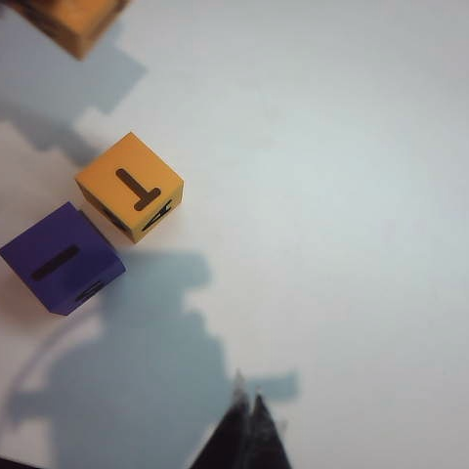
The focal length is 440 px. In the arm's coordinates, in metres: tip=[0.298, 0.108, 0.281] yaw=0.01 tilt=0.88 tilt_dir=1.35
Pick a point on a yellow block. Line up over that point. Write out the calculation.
Yellow block: pixel (128, 183)
Going straight down, the gripper lands at: (188, 378)
Gap right in the image ≈ -0.054 m
Gap up in the image ≈ 0.127 m
Image right, in the arm's axes = (cos(yaw), sin(yaw)) = (cos(0.01), sin(0.01)) = (1.000, 0.010)
Image up, in the arm's axes = (-sin(yaw), cos(yaw)) = (-0.010, 1.000)
Move = gap right × image right + gap up × image up = -0.054 × (1.000, 0.010) + 0.127 × (-0.010, 1.000) = (-0.055, 0.126) m
Target = tip + move = (0.298, 0.108) + (-0.055, 0.126) = (0.243, 0.234) m
Length of the move = √((-0.055)² + 0.126²) = 0.137 m
Lined up to begin with (within 0.02 m)? 0.137 ≥ 0.02, so no
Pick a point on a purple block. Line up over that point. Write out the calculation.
Purple block: pixel (62, 256)
Going straight down, the gripper lands at: (188, 378)
Gap right in the image ≈ -0.087 m
Gap up in the image ≈ 0.073 m
Image right, in the arm's axes = (cos(yaw), sin(yaw)) = (cos(0.01), sin(0.01)) = (1.000, 0.010)
Image up, in the arm's axes = (-sin(yaw), cos(yaw)) = (-0.010, 1.000)
Move = gap right × image right + gap up × image up = -0.087 × (1.000, 0.010) + 0.073 × (-0.010, 1.000) = (-0.088, 0.072) m
Target = tip + move = (0.298, 0.108) + (-0.088, 0.072) = (0.210, 0.180) m
Length of the move = √((-0.088)² + 0.072²) = 0.114 m
Lined up to begin with (within 0.02 m)? 0.114 ≥ 0.02, so no
